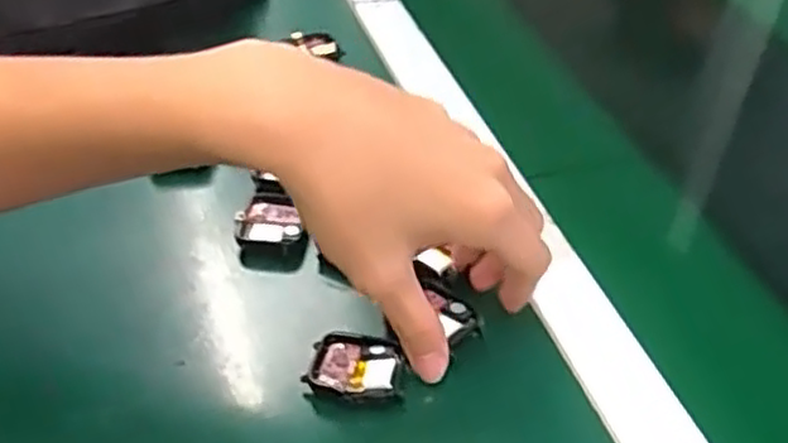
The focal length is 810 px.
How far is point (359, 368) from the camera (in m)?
0.384
